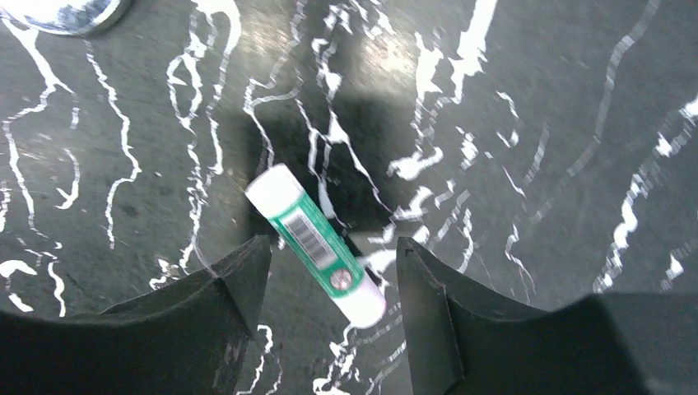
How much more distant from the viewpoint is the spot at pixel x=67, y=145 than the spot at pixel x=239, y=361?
approx. 3.3 cm
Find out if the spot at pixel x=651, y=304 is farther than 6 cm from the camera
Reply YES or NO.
NO
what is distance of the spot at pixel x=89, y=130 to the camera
approx. 13.9 cm
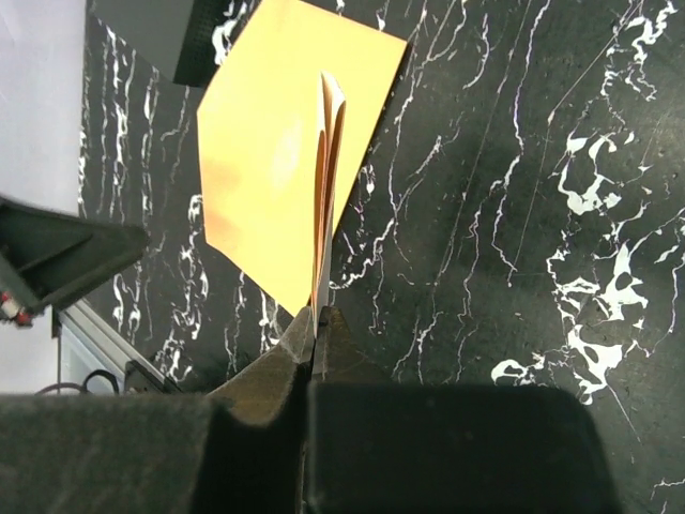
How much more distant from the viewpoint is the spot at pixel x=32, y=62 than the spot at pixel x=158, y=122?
approx. 8.3 cm
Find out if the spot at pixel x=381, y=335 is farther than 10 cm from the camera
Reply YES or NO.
YES
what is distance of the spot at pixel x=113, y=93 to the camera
approx. 51.6 cm
